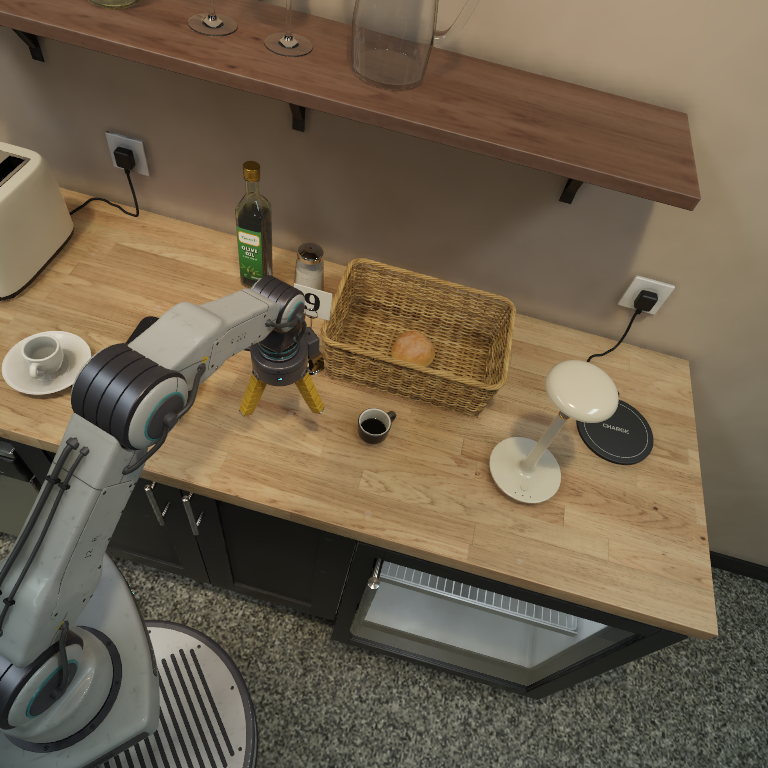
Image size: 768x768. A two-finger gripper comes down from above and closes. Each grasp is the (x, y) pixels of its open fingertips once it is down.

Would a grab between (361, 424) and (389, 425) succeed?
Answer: No

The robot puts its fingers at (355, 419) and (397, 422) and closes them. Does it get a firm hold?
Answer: Yes

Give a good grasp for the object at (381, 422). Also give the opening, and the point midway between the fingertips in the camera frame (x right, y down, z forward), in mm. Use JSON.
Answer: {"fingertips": [[350, 430], [392, 441]], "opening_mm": 81, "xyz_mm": [-24, 98, 1098]}

